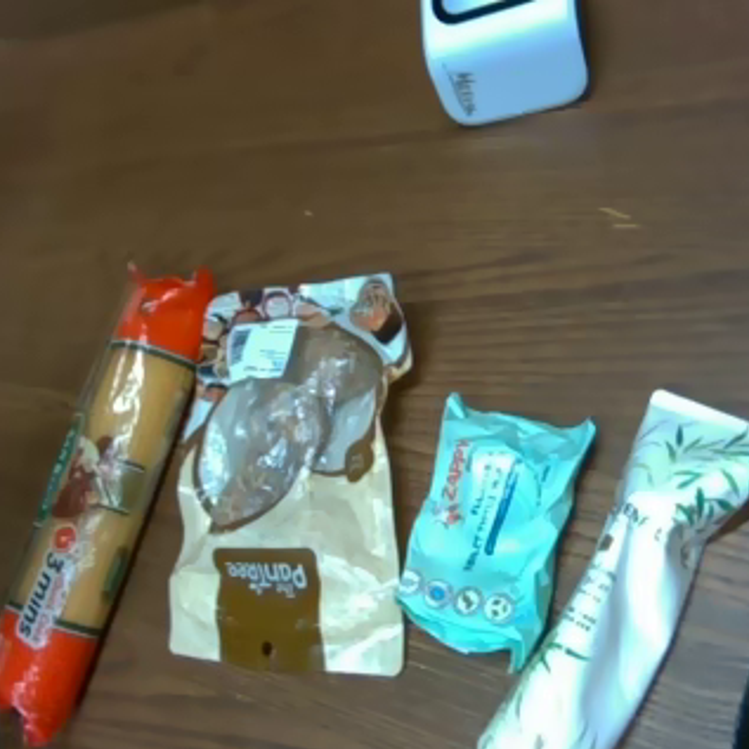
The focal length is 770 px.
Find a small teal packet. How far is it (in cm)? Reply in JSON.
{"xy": [476, 577], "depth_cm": 36.3}
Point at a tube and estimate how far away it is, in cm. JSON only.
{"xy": [707, 457], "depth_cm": 32.2}
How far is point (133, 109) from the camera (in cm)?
67.4
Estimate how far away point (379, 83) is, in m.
0.55
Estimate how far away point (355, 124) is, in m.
0.54
